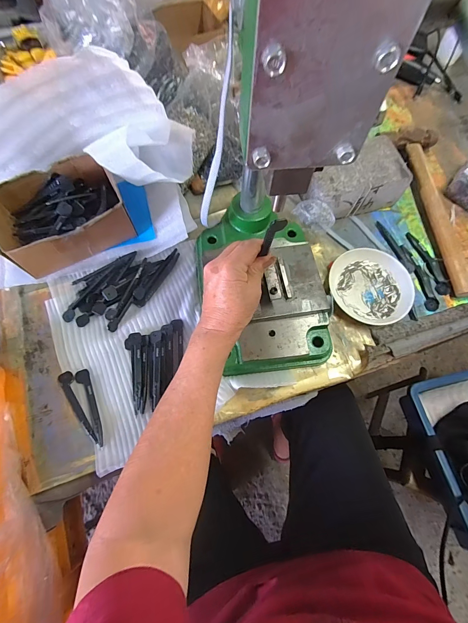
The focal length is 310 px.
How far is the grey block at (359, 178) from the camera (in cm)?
50.1
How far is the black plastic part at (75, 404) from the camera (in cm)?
38.2
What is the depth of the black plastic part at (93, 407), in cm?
38.1
